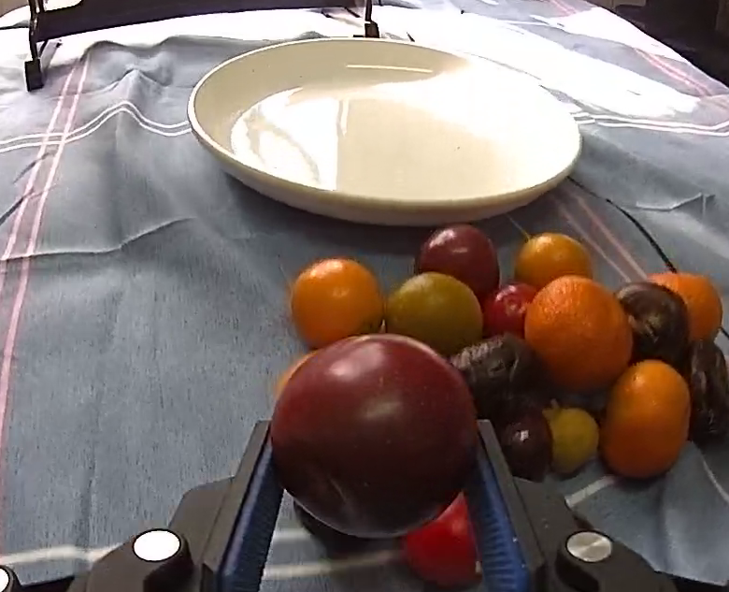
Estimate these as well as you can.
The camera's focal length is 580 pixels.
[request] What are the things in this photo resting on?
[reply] They are resting on a wrinkled cloth spread over a flat surface.
[request] Estimate how far from the lens the dark red plum seen at <375, 435> is. Tell me briefly.
[reply] About 10.2 cm.
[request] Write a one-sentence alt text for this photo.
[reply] A gripper holds a dark red, round fruit in front of a pile of colorful small produce, with an empty white dish behind.
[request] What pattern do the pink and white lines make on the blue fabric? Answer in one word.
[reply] Stripes
